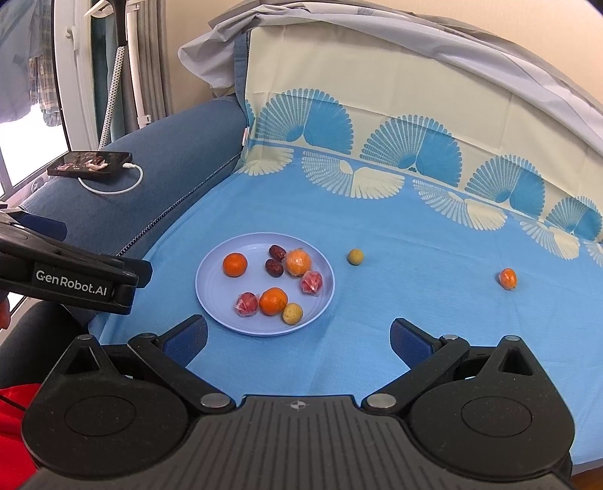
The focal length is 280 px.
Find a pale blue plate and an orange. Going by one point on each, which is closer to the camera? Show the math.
Pale blue plate: at (218, 291), depth ≈ 38.6 cm
Orange: at (273, 302), depth ≈ 34.8 cm
Compare the depths: 34.8 < 38.6
Answer: orange
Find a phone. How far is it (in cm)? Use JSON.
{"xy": [91, 166], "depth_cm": 33.4}
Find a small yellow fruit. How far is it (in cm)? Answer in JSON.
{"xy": [292, 313], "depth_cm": 34.6}
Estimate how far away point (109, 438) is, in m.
0.036
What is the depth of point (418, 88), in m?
0.561
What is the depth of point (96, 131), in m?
0.762
